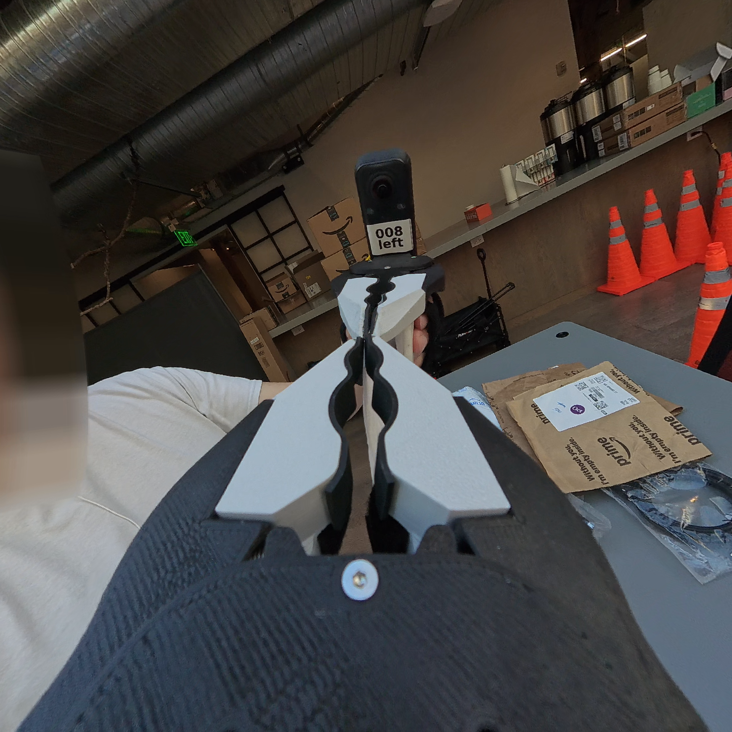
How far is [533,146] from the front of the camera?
4292mm

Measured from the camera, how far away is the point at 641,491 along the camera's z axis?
483mm

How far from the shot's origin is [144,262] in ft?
15.215

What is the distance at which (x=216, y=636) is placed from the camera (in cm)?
4.4

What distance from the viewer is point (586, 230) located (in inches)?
106.59

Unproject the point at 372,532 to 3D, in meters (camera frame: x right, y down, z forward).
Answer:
(0.010, 0.270, 0.499)

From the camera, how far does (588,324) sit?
2513 millimetres

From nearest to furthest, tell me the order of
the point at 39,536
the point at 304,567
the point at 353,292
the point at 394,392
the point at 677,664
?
the point at 304,567
the point at 394,392
the point at 353,292
the point at 39,536
the point at 677,664

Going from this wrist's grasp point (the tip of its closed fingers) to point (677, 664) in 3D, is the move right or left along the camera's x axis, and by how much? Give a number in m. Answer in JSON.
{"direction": "right", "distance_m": 0.347}

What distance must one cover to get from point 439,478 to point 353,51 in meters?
3.139

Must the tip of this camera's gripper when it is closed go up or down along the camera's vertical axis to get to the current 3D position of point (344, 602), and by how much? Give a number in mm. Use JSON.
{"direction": "down", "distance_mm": 50}

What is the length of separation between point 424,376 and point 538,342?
1050 mm

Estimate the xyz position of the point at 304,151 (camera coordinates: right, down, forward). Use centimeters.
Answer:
(-84.5, -293.9, 421.7)

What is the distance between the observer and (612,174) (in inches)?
100.17

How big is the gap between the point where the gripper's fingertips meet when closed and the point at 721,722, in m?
0.524

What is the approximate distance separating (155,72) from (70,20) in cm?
35.4

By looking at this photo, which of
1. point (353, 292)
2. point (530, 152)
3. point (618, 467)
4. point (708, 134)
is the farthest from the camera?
point (530, 152)

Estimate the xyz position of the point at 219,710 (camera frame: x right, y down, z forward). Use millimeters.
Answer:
(-18, 43, 38)

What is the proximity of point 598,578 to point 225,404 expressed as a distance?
517 mm

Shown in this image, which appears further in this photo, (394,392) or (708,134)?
(708,134)

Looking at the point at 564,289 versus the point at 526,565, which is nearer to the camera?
the point at 526,565

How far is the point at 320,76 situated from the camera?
90.00 inches

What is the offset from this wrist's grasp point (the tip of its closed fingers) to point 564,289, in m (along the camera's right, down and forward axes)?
(1.878, -0.715, 2.756)

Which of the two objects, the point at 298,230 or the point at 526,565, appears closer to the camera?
the point at 526,565

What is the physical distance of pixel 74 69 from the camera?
1.383 m

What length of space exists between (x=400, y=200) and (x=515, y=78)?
5.526 meters

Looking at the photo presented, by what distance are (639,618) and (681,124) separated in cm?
332.3
